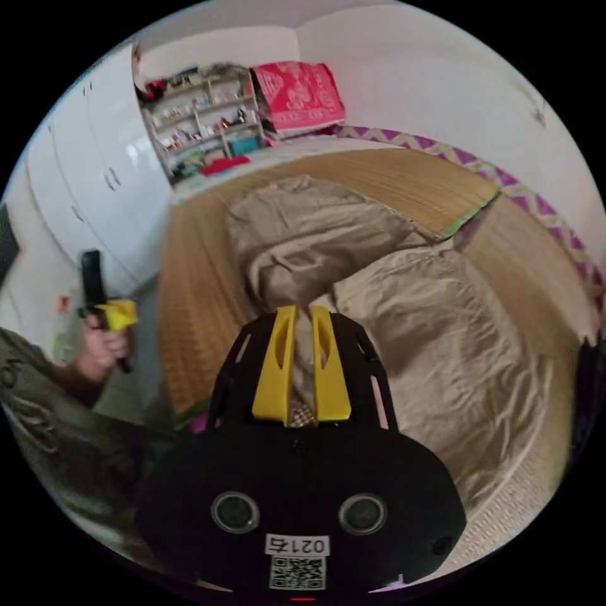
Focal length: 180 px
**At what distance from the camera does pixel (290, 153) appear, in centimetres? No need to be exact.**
108 centimetres

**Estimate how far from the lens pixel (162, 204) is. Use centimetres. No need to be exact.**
117 centimetres

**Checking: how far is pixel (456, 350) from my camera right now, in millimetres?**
242 millimetres

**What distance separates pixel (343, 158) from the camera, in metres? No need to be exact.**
0.84 metres

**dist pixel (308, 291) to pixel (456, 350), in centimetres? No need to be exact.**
28 centimetres

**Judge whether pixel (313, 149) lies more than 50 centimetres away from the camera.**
Yes

